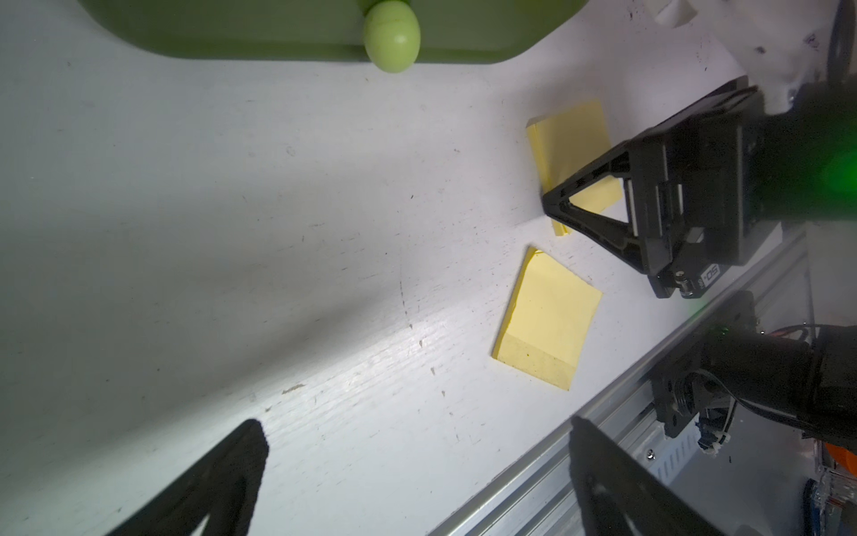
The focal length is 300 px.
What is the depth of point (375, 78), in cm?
15.8
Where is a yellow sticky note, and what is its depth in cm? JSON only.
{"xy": [555, 302], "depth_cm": 21.9}
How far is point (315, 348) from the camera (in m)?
0.152
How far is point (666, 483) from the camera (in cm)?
29.9
